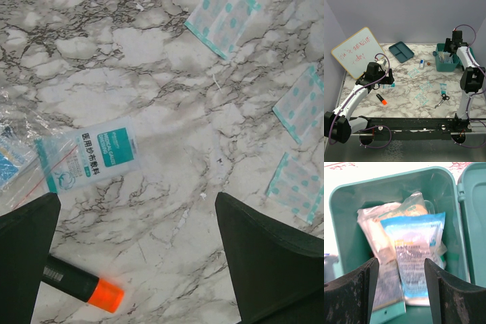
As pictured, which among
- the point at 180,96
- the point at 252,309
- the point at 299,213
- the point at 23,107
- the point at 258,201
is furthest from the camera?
the point at 299,213

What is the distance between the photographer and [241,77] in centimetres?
33.2

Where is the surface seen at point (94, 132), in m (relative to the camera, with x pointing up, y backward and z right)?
(0.030, -0.273, -0.071)

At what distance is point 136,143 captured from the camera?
289 millimetres

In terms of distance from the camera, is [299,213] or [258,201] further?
[299,213]

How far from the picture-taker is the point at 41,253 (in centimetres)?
12.2

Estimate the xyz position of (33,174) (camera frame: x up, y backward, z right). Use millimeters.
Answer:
(-13, -256, -127)

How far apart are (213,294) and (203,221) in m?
0.09

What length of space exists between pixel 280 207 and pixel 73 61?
0.31 metres

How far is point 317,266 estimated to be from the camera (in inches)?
2.48

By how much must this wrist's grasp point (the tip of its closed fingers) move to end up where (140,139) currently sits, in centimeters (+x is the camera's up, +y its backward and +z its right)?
(4.6, -14.3, -1.0)

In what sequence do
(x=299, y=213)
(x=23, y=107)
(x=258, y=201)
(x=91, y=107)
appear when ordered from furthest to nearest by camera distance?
(x=299, y=213), (x=258, y=201), (x=91, y=107), (x=23, y=107)

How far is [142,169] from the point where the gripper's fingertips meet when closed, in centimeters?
14.6

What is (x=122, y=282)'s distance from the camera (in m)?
0.29

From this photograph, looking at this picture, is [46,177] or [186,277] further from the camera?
[186,277]

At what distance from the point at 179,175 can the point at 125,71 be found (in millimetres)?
130

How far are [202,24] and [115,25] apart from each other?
0.10 m

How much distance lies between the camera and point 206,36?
1.031 ft

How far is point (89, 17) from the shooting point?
0.888 ft

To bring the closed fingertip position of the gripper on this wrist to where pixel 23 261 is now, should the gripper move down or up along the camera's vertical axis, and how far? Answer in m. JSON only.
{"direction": "down", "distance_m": 0.020}

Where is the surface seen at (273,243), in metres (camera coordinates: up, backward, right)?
(-0.026, -0.084, 0.035)

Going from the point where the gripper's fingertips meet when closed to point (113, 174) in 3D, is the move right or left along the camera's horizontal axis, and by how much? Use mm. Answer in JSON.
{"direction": "left", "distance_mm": 38}

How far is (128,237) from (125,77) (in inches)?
6.91

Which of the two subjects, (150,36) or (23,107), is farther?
(150,36)

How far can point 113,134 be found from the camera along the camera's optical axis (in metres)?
0.28

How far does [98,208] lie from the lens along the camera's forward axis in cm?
27.9

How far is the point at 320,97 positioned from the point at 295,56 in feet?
0.22
